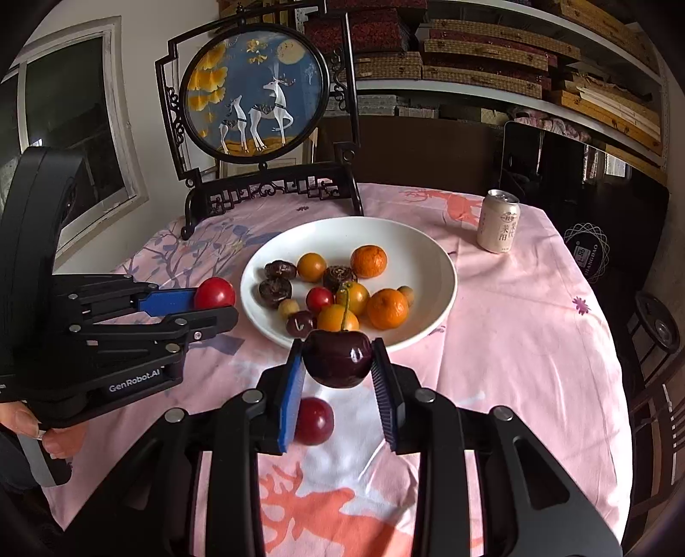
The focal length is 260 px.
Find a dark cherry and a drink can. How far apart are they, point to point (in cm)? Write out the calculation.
Dark cherry: pixel (336, 358), depth: about 10.8 cm
Drink can: pixel (500, 211), depth: about 32.7 cm
Gap across the image: about 27.4 cm
Depth gap = 32.7 - 10.8 = 21.9 cm
Straight-line distance = sqrt(gap across the image^2 + depth gap^2) = sqrt(27.4^2 + 21.9^2) = 35.1 cm
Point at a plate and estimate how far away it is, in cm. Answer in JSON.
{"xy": [417, 264], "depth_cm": 33.9}
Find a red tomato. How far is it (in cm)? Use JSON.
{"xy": [215, 292], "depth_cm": 16.1}
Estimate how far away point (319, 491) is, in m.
0.151
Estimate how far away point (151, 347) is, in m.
0.093
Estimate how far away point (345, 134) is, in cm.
109.7
